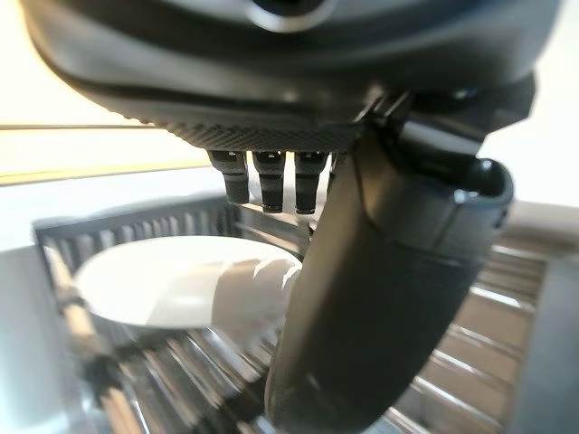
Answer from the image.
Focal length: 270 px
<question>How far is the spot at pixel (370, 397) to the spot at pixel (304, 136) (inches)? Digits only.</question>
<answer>2.8</answer>
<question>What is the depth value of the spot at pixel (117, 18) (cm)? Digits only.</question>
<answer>4.1</answer>
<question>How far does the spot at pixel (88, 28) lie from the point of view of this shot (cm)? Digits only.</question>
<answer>4.1</answer>
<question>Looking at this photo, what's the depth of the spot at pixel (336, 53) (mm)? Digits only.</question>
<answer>46</answer>
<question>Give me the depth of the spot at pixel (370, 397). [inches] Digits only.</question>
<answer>2.9</answer>
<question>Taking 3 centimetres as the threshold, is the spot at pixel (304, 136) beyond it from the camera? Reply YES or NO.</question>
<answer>YES</answer>
